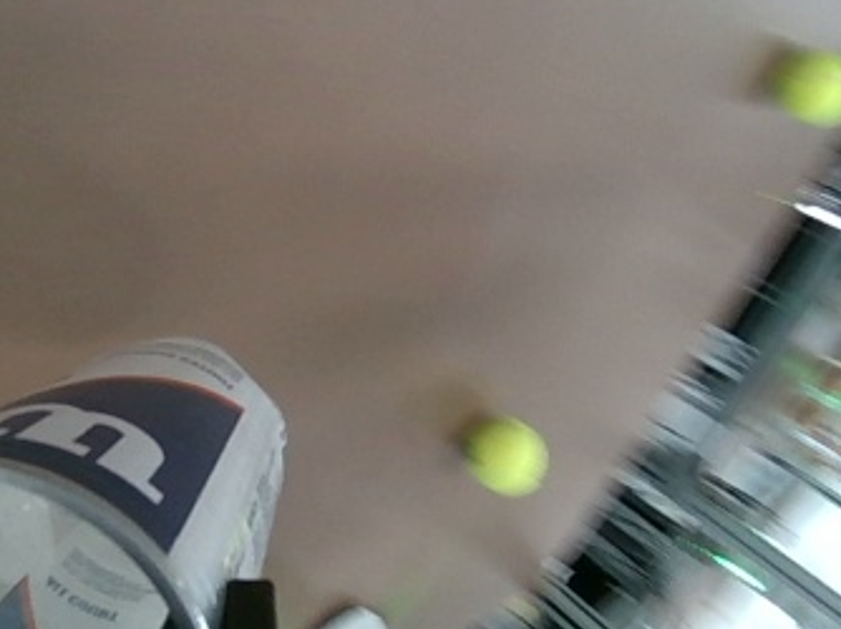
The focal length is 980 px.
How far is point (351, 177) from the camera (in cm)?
53.7
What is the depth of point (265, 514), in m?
0.20
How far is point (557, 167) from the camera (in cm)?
71.4
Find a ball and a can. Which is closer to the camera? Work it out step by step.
Ball: pixel (509, 459), depth: about 87.4 cm
Can: pixel (11, 559), depth: about 20.0 cm
Comparison: 20.0 < 87.4
Answer: can
